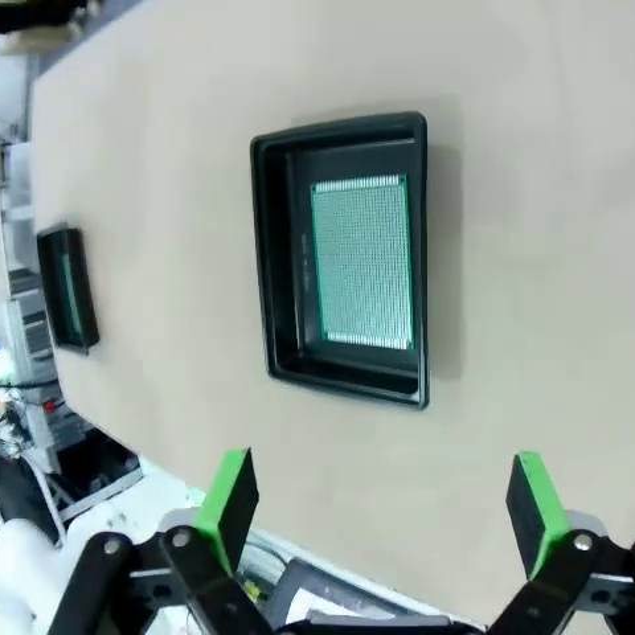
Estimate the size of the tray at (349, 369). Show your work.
Real span ≈ 18.7 cm
Edge pixels: (339, 121), (340, 393)
Span in the image = √((340 − 339)² + (393 − 121)²) = 272 px
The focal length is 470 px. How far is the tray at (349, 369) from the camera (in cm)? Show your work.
Depth = focal length × real span ÷ span in the image = 470 × 18.7 ÷ 272 = 32.3 cm
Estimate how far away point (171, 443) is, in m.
0.55
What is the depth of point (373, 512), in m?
0.40
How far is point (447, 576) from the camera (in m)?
0.37
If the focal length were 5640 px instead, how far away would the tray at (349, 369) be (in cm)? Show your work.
Depth = focal length × real span ÷ span in the image = 5640 × 18.7 ÷ 272 = 387.8 cm
